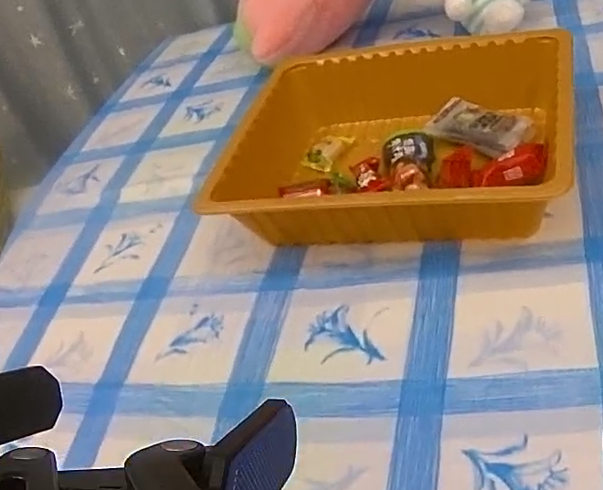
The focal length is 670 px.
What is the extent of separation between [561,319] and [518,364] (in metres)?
0.042

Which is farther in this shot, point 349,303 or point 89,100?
point 89,100

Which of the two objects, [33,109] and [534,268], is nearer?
[534,268]

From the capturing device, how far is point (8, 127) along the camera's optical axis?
128.8 centimetres

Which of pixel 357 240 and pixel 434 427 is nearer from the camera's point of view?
pixel 434 427

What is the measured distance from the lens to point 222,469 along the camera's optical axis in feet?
0.314

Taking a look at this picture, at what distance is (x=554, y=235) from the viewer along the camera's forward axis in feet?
1.459

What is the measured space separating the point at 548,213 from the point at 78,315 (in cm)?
38.9

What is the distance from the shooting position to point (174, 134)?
0.741m

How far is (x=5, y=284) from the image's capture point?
0.638m

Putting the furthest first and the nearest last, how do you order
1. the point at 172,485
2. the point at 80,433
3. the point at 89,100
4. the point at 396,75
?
the point at 89,100 → the point at 396,75 → the point at 80,433 → the point at 172,485

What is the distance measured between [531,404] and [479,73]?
310 millimetres

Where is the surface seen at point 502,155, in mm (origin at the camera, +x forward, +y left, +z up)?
(507, -154, 69)

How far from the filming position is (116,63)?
1.128 m

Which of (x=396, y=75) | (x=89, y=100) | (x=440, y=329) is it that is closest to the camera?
(x=440, y=329)

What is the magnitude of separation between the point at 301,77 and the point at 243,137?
0.105 metres

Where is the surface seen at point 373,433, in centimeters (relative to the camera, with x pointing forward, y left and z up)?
(37.9, -3.9, -10.8)

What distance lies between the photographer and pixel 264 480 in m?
0.109

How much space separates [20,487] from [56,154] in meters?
1.344

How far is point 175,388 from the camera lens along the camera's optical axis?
0.461 metres

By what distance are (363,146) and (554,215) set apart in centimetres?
19.6

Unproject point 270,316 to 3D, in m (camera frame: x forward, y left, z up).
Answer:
(0.483, 0.022, -0.050)

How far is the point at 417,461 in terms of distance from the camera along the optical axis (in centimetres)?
35.6
